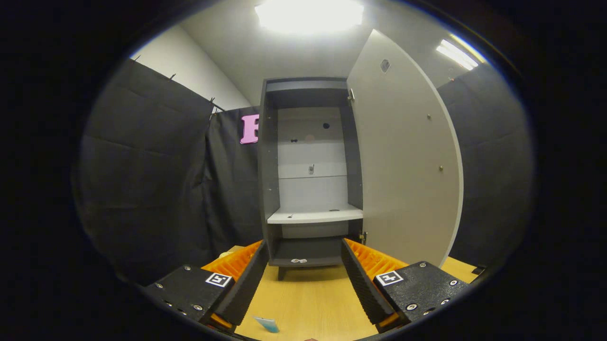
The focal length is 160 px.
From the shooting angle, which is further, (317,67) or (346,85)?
(317,67)

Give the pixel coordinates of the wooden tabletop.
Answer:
(308,293)

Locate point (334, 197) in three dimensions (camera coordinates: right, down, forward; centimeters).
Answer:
(13.2, 12.0, 75.8)

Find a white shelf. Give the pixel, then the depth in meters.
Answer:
[315,216], 0.519 meters

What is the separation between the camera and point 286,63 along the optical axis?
1.69 meters

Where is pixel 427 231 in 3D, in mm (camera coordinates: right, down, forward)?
(216, 114, 199)

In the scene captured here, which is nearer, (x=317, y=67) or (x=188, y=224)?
(x=188, y=224)

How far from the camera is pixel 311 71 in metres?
1.93

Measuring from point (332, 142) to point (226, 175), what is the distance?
79.4cm

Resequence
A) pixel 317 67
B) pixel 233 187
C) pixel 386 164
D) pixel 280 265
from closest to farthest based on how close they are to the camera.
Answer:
1. pixel 386 164
2. pixel 280 265
3. pixel 233 187
4. pixel 317 67

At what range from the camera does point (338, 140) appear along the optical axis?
2.613 ft

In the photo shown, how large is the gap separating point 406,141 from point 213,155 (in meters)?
1.21

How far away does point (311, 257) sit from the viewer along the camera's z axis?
1.695ft

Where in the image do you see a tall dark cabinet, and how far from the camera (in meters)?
[308, 175], 0.770 meters

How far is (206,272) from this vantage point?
6.5 cm

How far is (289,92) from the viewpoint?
0.57m

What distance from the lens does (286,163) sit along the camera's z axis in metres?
0.78

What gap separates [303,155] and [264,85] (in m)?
0.44

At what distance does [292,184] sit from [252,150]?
0.59m

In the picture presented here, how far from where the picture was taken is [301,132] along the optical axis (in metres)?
0.80
